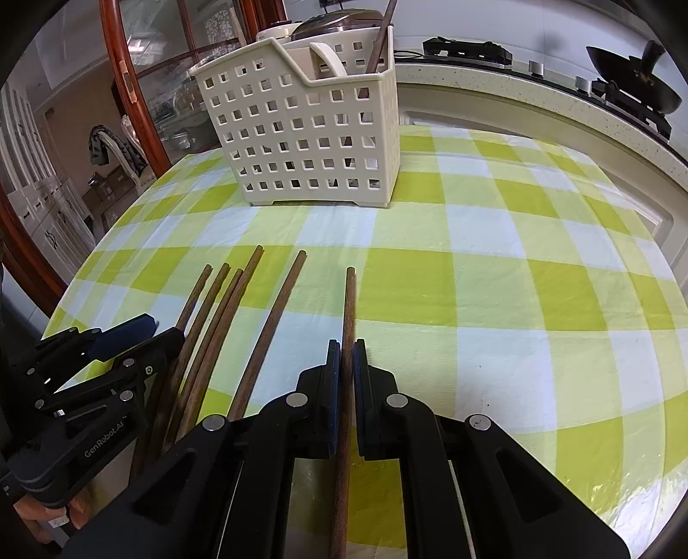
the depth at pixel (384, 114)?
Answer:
14.5 centimetres.
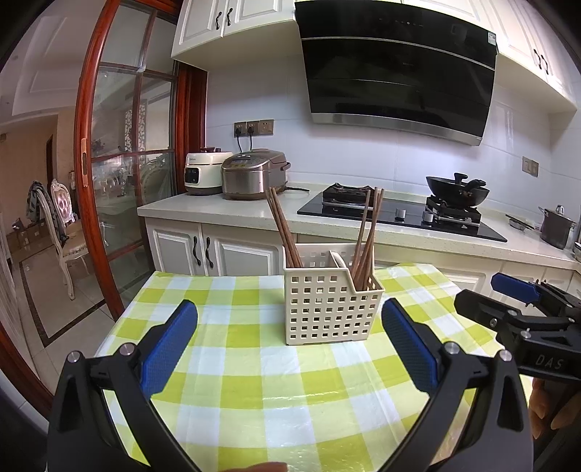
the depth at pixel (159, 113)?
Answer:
103.6 centimetres.
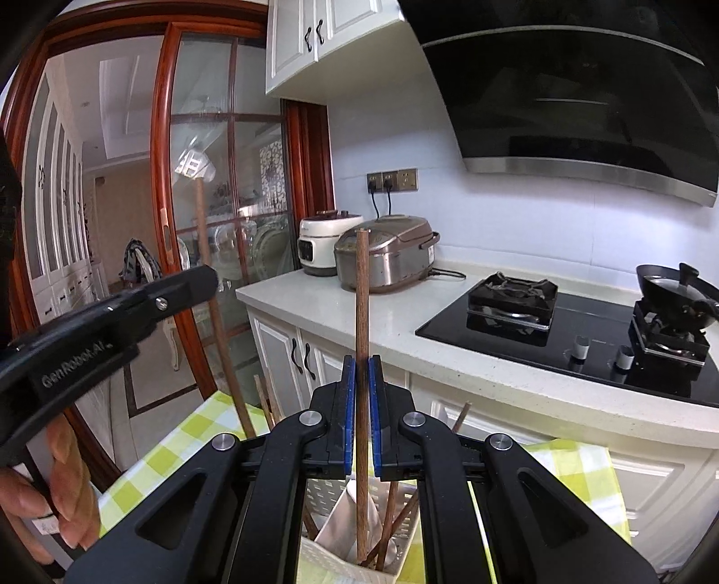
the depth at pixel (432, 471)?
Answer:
5.9 centimetres.
